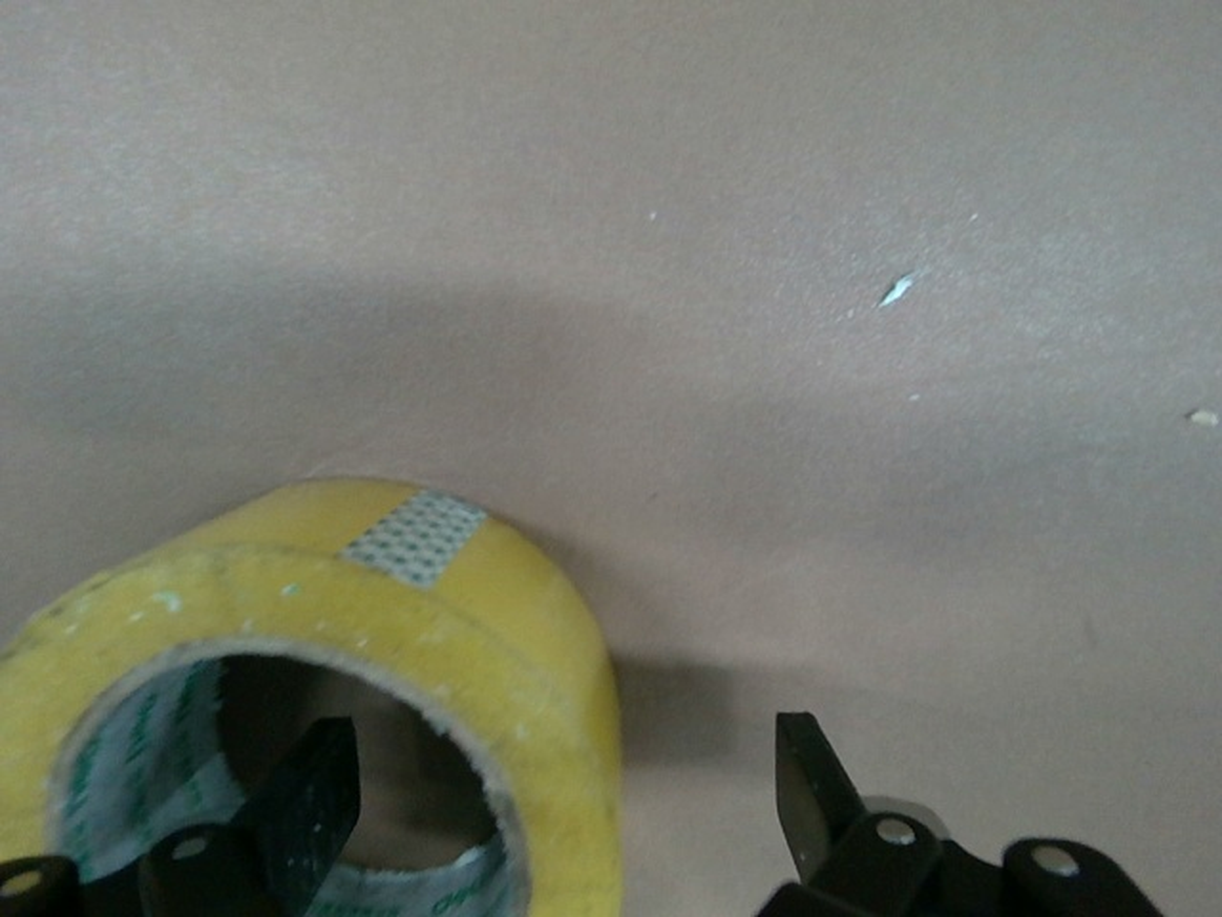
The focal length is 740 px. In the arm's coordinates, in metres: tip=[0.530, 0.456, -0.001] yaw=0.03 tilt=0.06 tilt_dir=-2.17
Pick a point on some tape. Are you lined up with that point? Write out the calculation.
Tape: at (396, 587)
Going straight down, the gripper lands at: (567, 730)
Gap right in the picture ≈ -0.021 m
Gap up in the picture ≈ 0.049 m
Picture right, in the arm's axes = (cos(yaw), sin(yaw)) = (cos(0.03), sin(0.03)) = (1.000, 0.030)
Picture up, in the arm's axes = (-sin(yaw), cos(yaw)) = (-0.030, 1.000)
Move = gap right × picture right + gap up × picture up = -0.021 × (1.000, 0.030) + 0.049 × (-0.030, 1.000) = (-0.022, 0.048) m
Goal = tip + move = (0.530, 0.456) + (-0.022, 0.048) = (0.508, 0.504) m
Length of the move = √((-0.022)² + 0.048²) = 0.053 m
Lined up (within 0.02 m)? 0.053 ≥ 0.02, so no
